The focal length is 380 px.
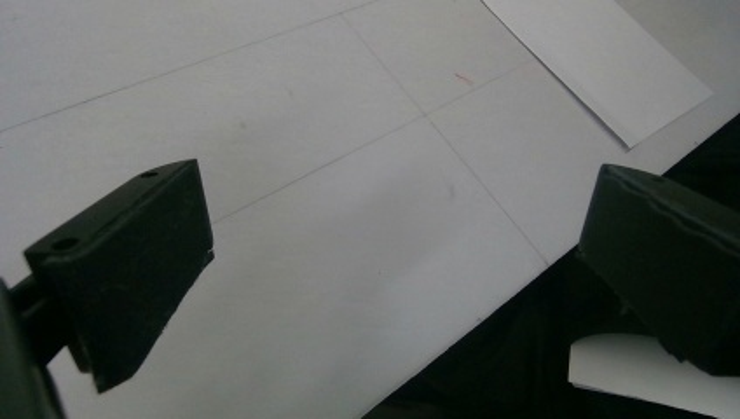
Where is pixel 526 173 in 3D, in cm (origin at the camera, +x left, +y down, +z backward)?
(-8.9, -2.1, -21.7)

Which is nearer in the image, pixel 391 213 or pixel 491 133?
pixel 391 213

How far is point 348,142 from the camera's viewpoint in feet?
0.678

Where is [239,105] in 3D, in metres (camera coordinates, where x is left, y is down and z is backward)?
(0.071, -0.057, -0.205)

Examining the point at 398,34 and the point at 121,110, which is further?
the point at 398,34

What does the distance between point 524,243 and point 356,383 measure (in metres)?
0.110

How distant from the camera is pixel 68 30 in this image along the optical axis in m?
0.208

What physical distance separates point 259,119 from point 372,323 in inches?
4.80

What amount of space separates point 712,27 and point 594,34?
0.373 ft

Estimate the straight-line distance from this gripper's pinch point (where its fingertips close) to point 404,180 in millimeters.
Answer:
96

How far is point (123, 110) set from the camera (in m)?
0.193

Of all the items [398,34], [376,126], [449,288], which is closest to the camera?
[449,288]

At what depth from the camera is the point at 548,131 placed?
0.762ft

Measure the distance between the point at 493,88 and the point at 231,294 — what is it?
19.4 centimetres

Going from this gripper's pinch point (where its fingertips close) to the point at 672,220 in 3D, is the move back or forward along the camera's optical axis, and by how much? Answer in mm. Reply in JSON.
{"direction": "back", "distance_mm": 43}

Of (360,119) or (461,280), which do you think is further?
(360,119)

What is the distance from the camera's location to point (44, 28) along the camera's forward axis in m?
0.205

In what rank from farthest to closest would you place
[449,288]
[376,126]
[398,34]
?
[398,34] > [376,126] > [449,288]

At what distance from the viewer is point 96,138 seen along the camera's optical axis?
0.185 meters

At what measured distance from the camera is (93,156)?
0.594ft

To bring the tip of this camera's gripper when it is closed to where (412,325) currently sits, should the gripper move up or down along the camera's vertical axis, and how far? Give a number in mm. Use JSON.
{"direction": "down", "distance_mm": 57}

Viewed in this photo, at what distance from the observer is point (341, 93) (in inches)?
8.64

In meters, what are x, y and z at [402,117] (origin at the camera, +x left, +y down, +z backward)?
(-0.018, -0.053, -0.219)

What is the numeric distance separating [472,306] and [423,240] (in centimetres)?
3.9

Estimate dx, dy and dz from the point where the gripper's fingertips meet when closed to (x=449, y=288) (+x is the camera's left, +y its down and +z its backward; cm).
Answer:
(-3.3, 4.3, -7.5)

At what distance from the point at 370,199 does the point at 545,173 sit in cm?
10.5

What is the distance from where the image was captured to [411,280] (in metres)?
0.181
